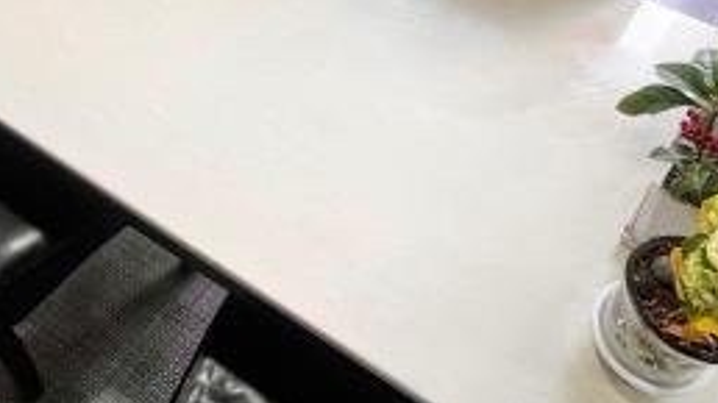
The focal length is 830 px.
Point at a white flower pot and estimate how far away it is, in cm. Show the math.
Position in the image: (647, 340)
Edge pixels: (608, 290), (697, 384)
Apparent size = √((697 − 608)² + (384 − 290)²) = 129 px
Actual size ≈ 14.1 cm
Depth = focal length × actual size / apparent size = 830 × 14.1 / 129 = 90.7 cm
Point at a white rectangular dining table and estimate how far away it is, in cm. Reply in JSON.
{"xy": [299, 107], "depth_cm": 114.9}
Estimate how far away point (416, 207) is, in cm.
105.5
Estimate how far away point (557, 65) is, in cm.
123.4
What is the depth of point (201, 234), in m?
1.008
